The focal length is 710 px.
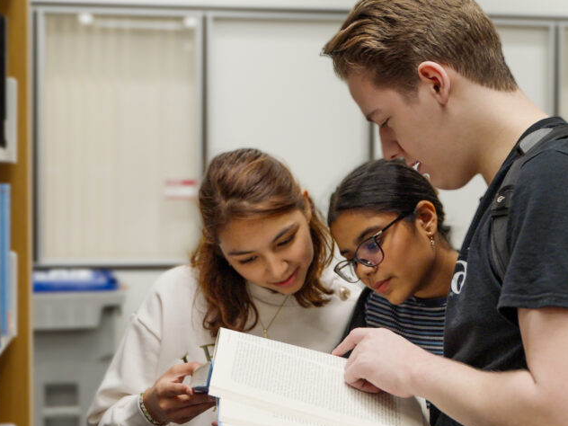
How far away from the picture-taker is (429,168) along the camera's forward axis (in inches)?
38.7

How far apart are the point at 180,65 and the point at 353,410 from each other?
2.77 m

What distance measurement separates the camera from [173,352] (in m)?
1.50

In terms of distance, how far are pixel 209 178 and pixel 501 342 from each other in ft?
2.78

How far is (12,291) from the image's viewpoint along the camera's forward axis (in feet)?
5.65

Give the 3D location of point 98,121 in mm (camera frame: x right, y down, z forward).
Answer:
(-870, -430, 3430)

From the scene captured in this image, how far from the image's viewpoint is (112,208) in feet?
11.3

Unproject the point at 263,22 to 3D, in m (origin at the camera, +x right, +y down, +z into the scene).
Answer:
(-0.10, -0.92, 3.43)

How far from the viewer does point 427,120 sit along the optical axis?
0.94 metres

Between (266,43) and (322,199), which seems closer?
(322,199)

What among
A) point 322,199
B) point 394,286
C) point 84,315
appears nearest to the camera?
point 394,286

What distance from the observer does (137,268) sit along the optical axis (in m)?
3.45

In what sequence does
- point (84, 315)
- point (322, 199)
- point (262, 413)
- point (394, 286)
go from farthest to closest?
point (84, 315)
point (322, 199)
point (394, 286)
point (262, 413)

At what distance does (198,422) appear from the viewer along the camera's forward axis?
148 cm

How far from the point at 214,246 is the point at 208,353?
307 mm

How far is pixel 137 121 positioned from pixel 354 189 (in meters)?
2.17

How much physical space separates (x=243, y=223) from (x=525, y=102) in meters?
0.67

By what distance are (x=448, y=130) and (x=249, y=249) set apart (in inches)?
24.1

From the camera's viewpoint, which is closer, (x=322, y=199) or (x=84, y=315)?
(x=322, y=199)

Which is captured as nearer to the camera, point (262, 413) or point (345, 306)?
point (262, 413)

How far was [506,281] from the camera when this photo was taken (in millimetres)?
714

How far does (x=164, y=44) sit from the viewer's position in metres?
3.43

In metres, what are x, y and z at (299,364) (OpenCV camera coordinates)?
(0.02, 0.22, 1.04)
